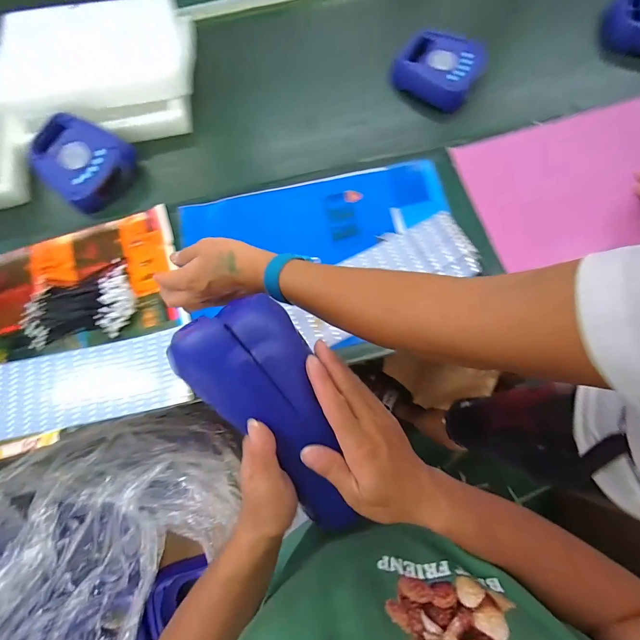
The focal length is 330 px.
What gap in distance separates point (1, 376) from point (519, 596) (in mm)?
780

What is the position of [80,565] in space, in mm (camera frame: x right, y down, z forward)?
(-590, 605, 819)

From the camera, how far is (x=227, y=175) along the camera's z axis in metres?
0.72

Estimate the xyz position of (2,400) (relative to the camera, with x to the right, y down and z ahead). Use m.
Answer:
(-0.542, 0.137, 0.566)

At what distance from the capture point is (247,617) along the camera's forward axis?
259 mm

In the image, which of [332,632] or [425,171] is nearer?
[332,632]

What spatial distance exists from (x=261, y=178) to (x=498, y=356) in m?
0.64

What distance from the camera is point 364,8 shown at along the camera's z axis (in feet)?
2.79

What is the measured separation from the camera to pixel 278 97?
72.3 centimetres

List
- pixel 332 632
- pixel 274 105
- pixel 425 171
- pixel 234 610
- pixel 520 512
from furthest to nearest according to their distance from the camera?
pixel 274 105 > pixel 425 171 > pixel 520 512 > pixel 234 610 > pixel 332 632

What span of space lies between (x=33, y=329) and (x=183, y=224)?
31.3 cm

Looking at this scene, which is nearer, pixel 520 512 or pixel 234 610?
pixel 234 610

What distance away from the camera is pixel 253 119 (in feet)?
2.36

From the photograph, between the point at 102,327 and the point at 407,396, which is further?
the point at 407,396

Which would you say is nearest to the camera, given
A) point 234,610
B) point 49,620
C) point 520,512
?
point 234,610

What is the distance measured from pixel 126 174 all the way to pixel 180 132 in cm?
13.9

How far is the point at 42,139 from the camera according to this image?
2.031 feet

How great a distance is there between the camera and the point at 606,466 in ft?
1.40

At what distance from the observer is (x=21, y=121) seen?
65.6 centimetres

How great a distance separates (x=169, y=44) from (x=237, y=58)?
0.14 metres

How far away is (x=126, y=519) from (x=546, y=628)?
85.4 centimetres

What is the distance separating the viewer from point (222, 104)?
0.72 metres

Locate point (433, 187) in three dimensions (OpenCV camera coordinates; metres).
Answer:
(0.220, -0.256, 0.643)
